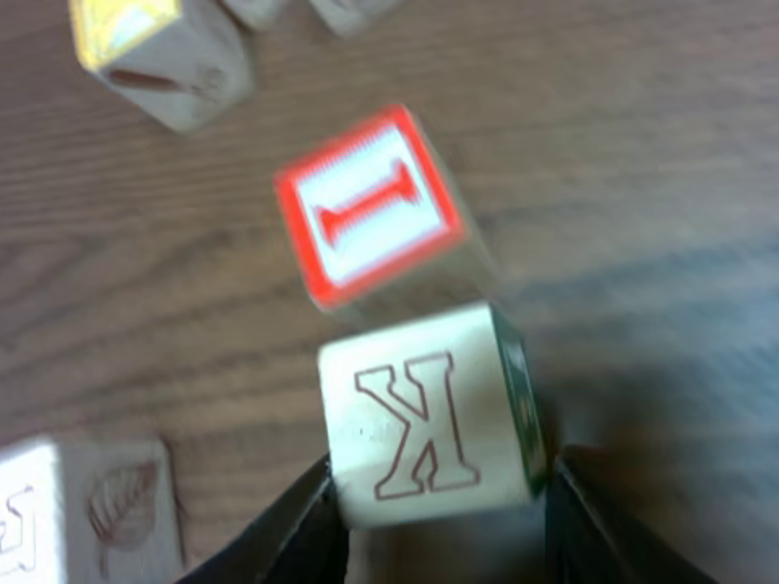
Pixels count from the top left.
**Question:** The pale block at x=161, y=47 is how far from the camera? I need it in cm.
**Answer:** 13.1

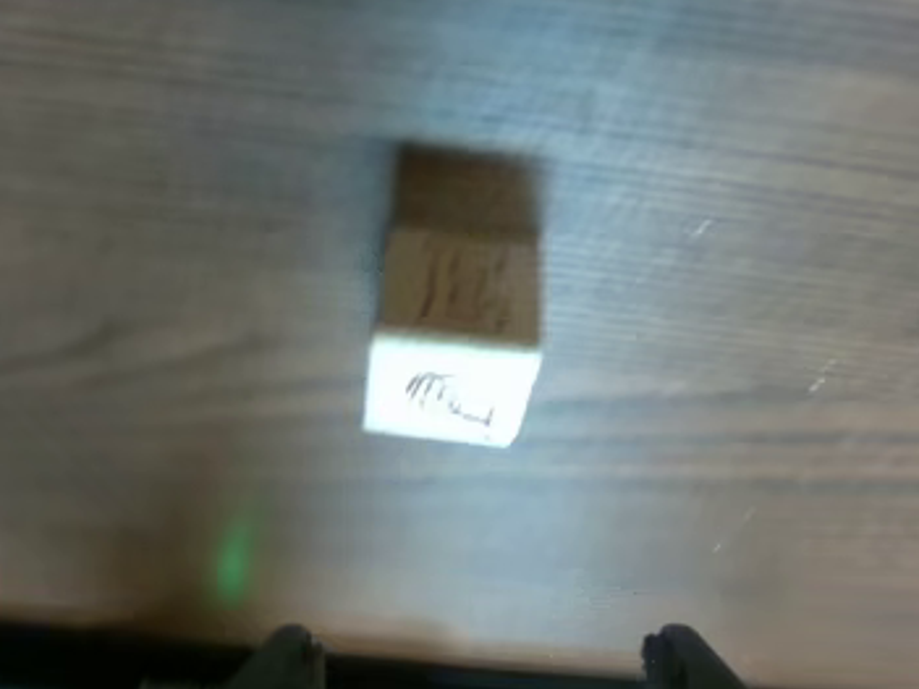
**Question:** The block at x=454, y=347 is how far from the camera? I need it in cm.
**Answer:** 15.0

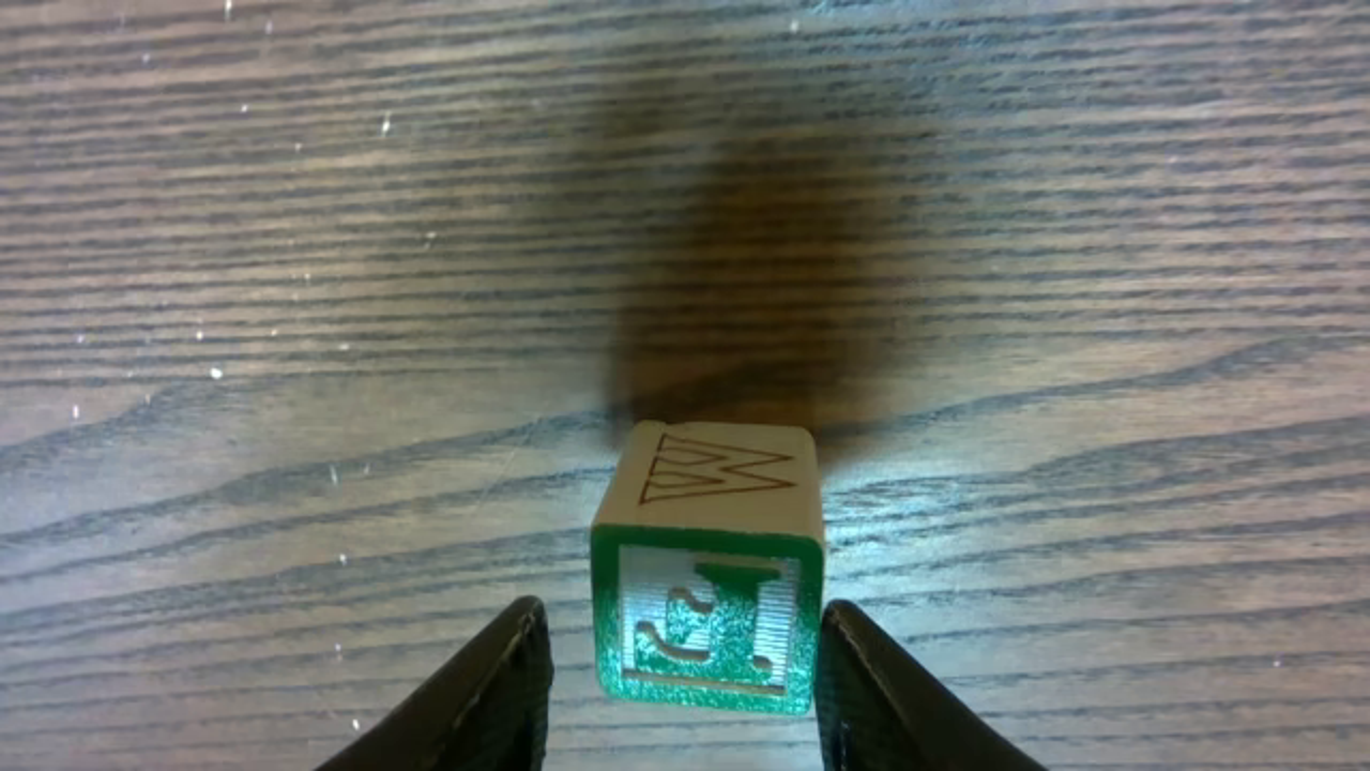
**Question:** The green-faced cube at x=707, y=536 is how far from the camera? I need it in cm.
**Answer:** 8.7

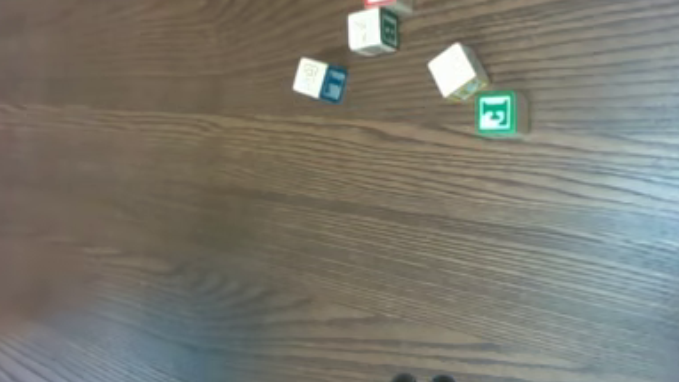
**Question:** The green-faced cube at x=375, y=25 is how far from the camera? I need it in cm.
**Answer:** 45.8

